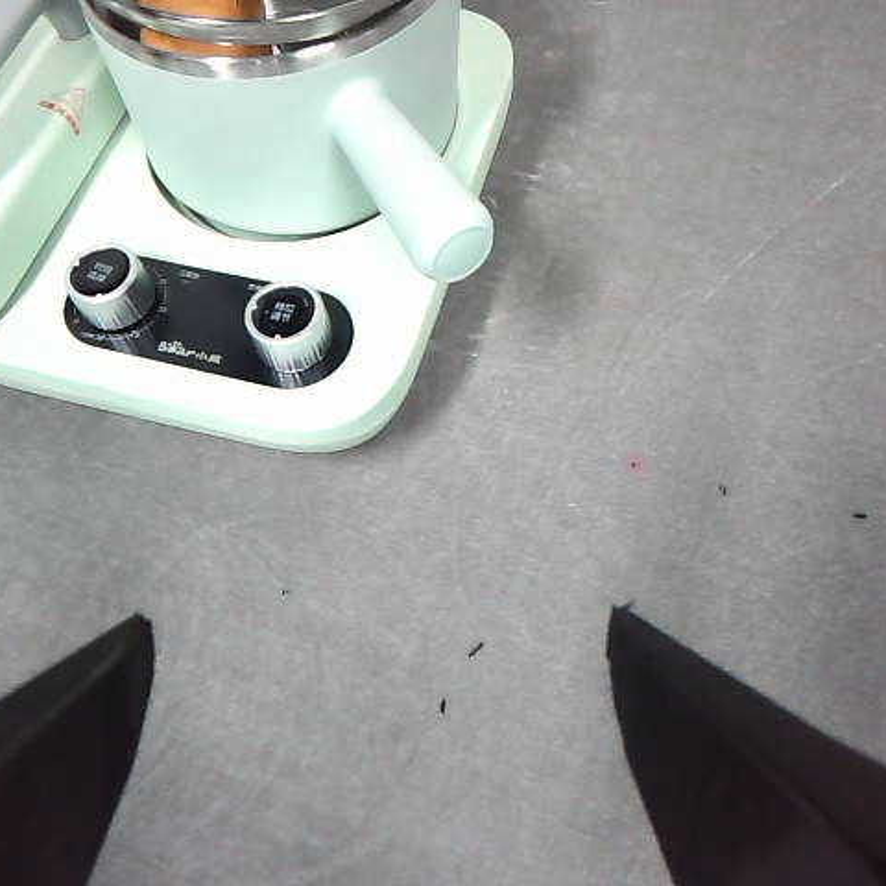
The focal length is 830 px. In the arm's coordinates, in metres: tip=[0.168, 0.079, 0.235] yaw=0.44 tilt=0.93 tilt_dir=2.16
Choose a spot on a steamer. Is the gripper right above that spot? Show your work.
Steamer: pixel (290, 130)
Going straight down, the gripper lands at: (491, 825)
Gap right in the picture ≈ -0.051 m
Gap up in the picture ≈ 0.226 m
Picture right, in the arm's axes = (cos(yaw), sin(yaw)) = (cos(0.44), sin(0.44)) = (0.905, 0.426)
Picture up, in the arm's axes = (-sin(yaw), cos(yaw)) = (-0.426, 0.905)
Move = gap right × picture right + gap up × picture up = -0.051 × (0.905, 0.426) + 0.226 × (-0.426, 0.905) = (-0.142, 0.183) m
Target = tip + move = (0.168, 0.079) + (-0.142, 0.183) = (0.026, 0.262) m
Distance to move = √((-0.142)² + 0.183²) = 0.232 m
Lined up (within 0.02 m)? 0.232 ≥ 0.02, so no
